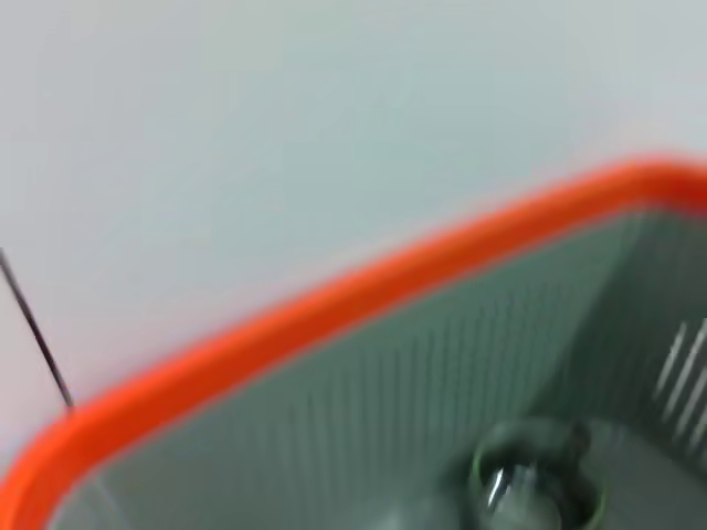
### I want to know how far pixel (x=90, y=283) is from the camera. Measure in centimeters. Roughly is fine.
24 centimeters or so.

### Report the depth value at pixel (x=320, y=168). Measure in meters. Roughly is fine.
Estimated at 0.26 meters.

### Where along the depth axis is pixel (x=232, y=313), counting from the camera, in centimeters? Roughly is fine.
Maybe 28 centimeters.

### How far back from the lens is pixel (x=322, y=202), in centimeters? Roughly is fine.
27 centimeters.

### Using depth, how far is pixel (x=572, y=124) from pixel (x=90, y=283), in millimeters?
Roughly 227 millimeters.

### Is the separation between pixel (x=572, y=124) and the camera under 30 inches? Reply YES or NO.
YES.

